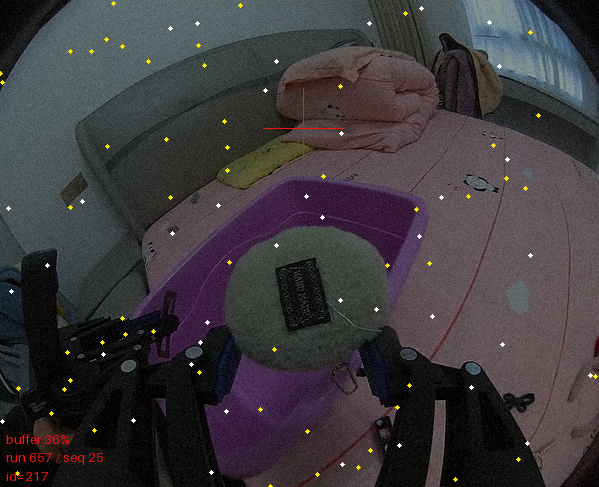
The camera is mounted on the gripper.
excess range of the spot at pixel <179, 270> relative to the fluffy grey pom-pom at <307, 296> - 0.202 m.
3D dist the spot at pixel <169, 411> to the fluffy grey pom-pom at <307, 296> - 0.062 m.
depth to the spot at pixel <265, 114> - 0.980 m.
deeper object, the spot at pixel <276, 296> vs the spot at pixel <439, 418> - The spot at pixel <439, 418>.
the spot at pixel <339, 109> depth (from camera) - 0.783 m.
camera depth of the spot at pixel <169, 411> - 0.046 m.
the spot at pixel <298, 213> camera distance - 0.417 m.
